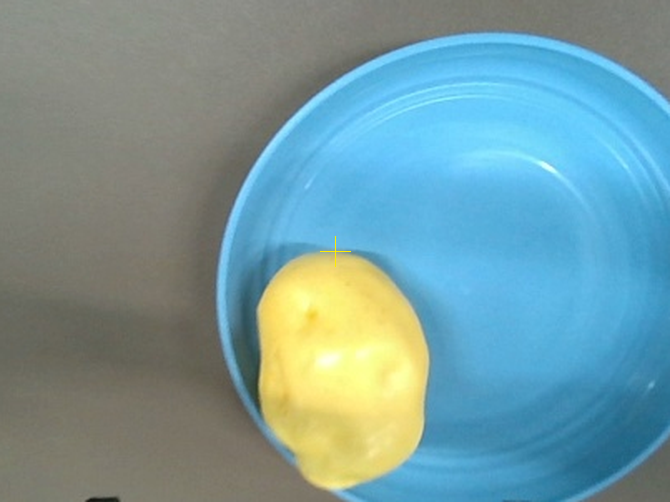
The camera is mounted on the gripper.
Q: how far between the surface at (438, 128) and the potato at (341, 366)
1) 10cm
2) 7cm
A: 1
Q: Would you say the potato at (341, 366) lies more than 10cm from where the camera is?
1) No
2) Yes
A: 2
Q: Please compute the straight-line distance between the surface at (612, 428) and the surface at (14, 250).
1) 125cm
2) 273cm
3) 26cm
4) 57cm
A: 3
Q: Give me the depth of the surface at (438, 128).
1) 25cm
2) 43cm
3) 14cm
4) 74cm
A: 1
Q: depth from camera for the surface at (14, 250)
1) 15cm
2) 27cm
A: 2
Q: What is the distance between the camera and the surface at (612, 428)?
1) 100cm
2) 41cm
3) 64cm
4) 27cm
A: 4
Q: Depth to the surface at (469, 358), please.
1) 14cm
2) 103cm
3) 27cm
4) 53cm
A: 3
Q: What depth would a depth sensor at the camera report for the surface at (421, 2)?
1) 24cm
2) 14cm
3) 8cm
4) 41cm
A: 1
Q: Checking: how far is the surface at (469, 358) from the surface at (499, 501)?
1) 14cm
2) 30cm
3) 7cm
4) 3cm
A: 3
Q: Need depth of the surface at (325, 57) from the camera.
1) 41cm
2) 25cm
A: 2
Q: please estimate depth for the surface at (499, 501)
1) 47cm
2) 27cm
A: 2
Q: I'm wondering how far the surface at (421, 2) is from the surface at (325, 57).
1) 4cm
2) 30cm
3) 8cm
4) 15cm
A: 1
